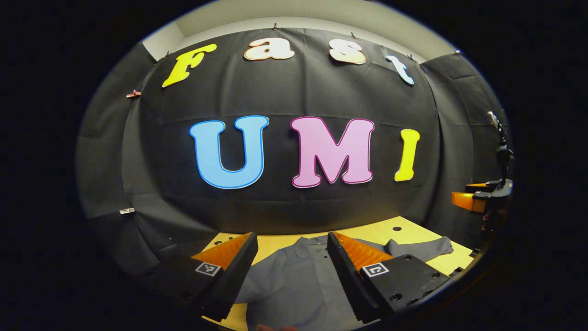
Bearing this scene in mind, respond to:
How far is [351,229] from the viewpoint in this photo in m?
0.70

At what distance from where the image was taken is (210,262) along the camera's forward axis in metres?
0.07

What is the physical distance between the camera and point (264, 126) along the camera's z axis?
1.741 feet

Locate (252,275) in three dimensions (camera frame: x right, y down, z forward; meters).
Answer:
(-0.147, 0.432, 0.379)

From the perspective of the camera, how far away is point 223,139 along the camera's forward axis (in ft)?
1.71

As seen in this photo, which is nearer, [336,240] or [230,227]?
[336,240]

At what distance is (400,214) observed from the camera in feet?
2.36

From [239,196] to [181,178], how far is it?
0.30 meters

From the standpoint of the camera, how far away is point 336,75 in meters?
0.52

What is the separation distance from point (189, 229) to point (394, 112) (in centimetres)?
128.1

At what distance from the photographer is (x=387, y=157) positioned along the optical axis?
1.985 feet

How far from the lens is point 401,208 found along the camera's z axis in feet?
2.32

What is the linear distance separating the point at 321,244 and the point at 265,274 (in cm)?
30.0

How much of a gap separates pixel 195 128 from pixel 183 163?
18.3 cm

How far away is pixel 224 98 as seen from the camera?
49.0 cm

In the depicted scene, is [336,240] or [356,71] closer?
[336,240]

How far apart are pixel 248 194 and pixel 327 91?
59.6 centimetres

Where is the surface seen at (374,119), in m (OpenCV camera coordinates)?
(0.368, -0.257, 0.565)

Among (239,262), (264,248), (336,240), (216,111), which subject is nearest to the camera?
(239,262)

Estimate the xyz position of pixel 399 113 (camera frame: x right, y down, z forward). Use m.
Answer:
(0.552, -0.326, 0.570)

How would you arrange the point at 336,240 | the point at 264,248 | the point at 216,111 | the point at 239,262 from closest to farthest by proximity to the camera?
the point at 239,262 → the point at 336,240 → the point at 216,111 → the point at 264,248

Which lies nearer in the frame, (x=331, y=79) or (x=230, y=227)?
(x=331, y=79)

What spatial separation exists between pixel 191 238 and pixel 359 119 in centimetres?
108.7
